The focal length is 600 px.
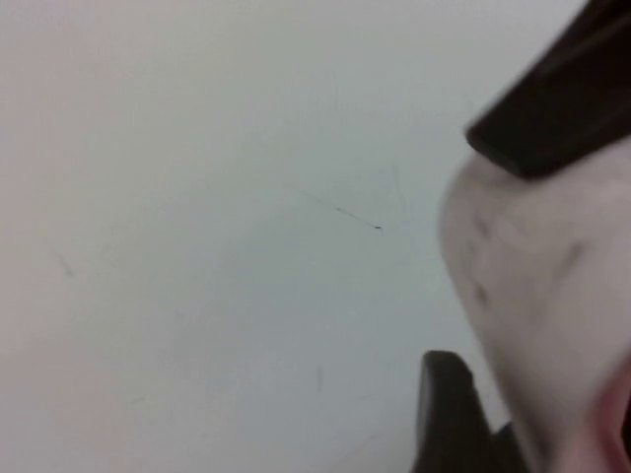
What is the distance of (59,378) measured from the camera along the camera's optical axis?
0.401 m

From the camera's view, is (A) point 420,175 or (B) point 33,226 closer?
(B) point 33,226

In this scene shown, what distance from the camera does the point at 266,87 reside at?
0.418 meters

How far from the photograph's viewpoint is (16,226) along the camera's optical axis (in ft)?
1.236

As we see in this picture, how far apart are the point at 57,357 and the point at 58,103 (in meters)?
0.164

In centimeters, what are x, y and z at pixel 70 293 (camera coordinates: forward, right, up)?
(39.8, -16.3, -3.4)

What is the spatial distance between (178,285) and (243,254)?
0.163ft

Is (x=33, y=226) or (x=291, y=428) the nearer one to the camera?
(x=33, y=226)

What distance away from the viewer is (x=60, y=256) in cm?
39.1

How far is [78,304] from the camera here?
401mm

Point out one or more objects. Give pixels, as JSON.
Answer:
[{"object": "cup", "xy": [532, 297]}]

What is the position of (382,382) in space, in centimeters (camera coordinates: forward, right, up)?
(49.8, 5.3, -11.7)

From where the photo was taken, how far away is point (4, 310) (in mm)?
381

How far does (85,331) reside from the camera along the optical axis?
406 millimetres

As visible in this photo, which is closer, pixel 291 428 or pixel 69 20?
pixel 69 20

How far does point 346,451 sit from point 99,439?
198 millimetres

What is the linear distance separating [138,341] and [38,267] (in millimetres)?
84

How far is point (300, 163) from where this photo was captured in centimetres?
43.6
